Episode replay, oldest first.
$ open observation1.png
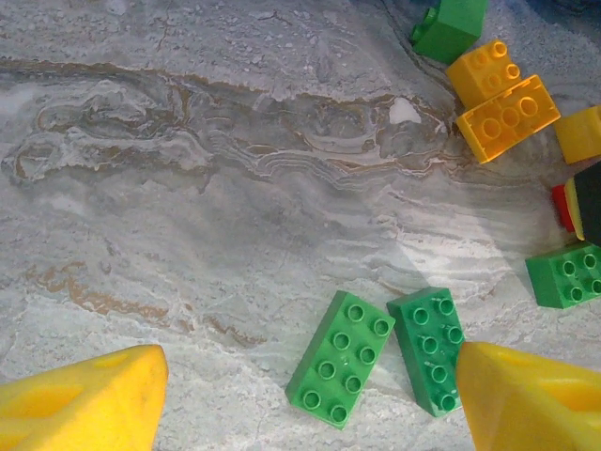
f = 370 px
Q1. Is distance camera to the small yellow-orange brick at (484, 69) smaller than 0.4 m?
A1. Yes.

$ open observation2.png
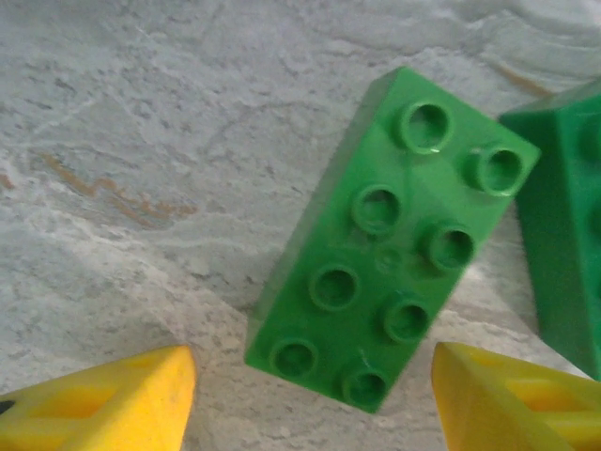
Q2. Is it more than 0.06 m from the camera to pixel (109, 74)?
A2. Yes.

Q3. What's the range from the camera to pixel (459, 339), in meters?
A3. 0.098 m.

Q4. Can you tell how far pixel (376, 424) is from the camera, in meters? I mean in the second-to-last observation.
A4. 0.210 m.

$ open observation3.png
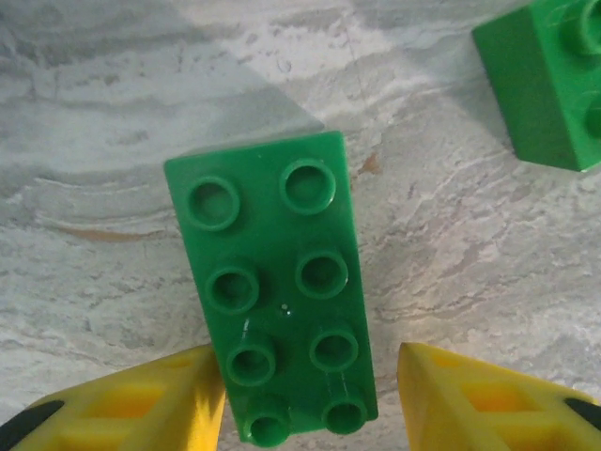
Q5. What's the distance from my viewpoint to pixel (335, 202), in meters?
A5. 0.066 m.

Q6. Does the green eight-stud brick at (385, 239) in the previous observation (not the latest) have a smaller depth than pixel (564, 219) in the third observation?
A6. Yes.

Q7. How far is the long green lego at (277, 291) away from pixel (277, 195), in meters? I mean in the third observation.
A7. 0.019 m.

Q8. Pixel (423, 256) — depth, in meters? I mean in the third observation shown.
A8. 0.092 m.

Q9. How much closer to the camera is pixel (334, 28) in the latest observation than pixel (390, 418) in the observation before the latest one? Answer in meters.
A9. 0.027 m.

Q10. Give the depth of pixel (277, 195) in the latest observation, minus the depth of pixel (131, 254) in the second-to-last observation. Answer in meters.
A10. -0.021 m.

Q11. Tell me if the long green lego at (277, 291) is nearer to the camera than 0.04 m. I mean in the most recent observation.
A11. No.

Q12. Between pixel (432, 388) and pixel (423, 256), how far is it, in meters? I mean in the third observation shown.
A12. 0.033 m.

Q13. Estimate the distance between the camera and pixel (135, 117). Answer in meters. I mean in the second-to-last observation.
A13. 0.079 m.

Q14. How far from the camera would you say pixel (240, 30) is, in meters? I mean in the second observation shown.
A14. 0.076 m.

